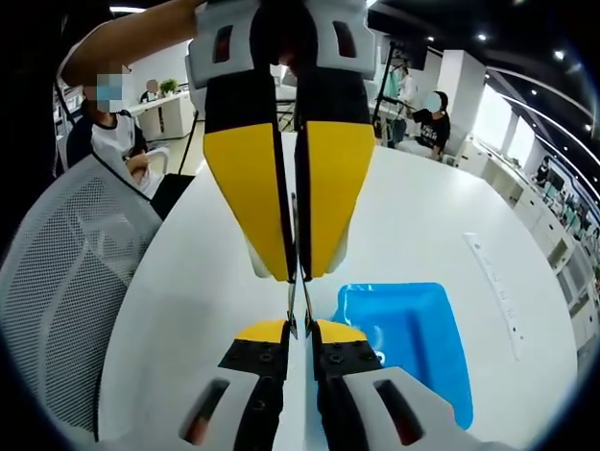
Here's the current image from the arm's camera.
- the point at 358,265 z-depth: 0.25 meters
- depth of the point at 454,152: 1.62 meters
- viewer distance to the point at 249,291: 0.21 meters
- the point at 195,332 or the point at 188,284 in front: The point at 195,332
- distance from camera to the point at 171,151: 2.22 meters
